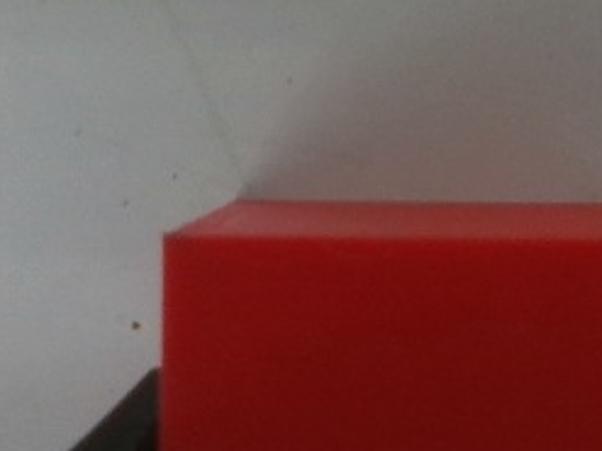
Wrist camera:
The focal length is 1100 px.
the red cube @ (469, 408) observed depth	9 cm
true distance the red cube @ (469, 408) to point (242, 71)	6 cm
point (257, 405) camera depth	9 cm
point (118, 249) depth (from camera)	14 cm
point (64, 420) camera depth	14 cm
